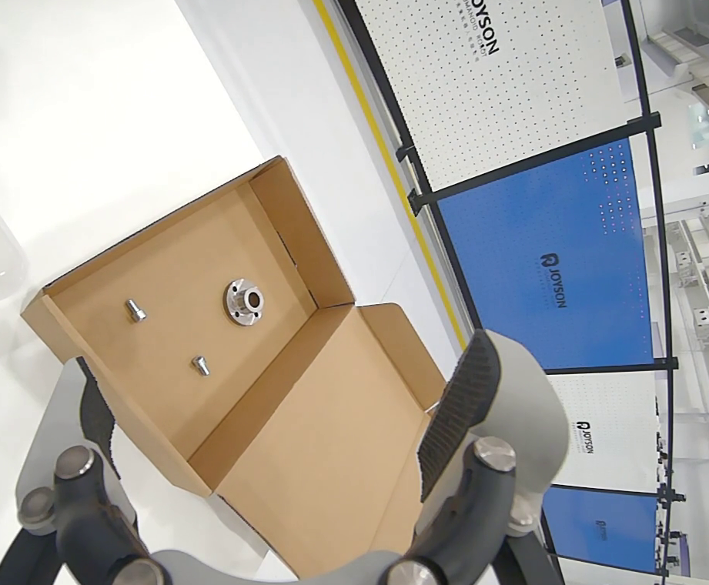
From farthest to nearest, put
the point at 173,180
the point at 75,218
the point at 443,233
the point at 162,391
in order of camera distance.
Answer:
the point at 443,233
the point at 173,180
the point at 162,391
the point at 75,218

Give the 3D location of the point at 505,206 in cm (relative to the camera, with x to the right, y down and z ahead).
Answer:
(75.5, -42.4, 201.4)

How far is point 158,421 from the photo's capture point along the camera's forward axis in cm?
32.0

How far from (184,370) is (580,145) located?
1956mm

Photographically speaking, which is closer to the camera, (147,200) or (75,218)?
(75,218)

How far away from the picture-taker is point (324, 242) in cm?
46.1

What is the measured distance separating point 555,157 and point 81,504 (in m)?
2.097

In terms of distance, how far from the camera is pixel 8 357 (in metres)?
0.234

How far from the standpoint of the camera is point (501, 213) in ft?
6.687

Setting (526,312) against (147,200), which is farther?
(526,312)

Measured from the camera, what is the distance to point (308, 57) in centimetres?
151.6

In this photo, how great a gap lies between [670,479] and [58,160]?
3654 millimetres

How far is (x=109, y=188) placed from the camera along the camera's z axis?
31.6cm

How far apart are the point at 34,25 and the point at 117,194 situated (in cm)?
16.3

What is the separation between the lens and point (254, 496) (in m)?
0.313

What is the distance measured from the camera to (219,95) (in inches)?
17.17

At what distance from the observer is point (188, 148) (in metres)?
0.390

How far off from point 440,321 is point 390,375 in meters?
1.751

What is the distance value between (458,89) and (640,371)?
1.910m

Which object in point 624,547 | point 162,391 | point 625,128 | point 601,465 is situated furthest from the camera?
point 624,547

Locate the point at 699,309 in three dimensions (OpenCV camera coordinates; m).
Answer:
(2.107, 0.104, 2.458)

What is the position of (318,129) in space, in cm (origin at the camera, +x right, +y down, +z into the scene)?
(-14.8, -64.3, 149.6)

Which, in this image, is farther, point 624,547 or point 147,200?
point 624,547
